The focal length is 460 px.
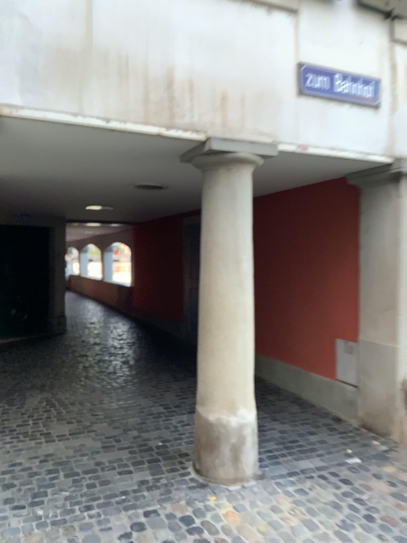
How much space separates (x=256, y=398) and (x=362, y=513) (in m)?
2.08

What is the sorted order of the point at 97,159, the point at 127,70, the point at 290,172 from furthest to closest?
the point at 290,172
the point at 97,159
the point at 127,70

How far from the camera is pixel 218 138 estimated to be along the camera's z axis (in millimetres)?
2826

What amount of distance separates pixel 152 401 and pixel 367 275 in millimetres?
2334

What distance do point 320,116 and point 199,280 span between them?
142cm

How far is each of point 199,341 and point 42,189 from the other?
2.55 metres

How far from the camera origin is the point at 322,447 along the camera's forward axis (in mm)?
3539

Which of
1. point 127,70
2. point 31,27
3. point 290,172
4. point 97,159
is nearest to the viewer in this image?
point 31,27

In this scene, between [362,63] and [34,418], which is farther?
[34,418]

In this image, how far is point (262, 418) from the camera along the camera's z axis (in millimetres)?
4160

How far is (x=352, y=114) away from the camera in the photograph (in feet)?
10.9

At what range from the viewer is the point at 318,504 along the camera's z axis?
2752mm

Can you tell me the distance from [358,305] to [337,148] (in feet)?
4.99

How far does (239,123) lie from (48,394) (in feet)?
10.8

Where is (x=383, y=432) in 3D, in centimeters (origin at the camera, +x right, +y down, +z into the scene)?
(148, 137, 375)

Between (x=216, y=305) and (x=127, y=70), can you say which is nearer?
(x=127, y=70)

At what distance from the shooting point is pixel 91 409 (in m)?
4.20

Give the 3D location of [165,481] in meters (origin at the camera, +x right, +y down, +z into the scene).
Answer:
(-0.24, 1.40, 2.96)

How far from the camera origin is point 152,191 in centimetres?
481

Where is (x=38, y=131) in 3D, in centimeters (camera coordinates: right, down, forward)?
(-95, -77, 263)

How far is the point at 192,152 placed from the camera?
9.69 feet

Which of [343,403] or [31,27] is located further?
[343,403]

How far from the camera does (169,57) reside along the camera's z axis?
107 inches
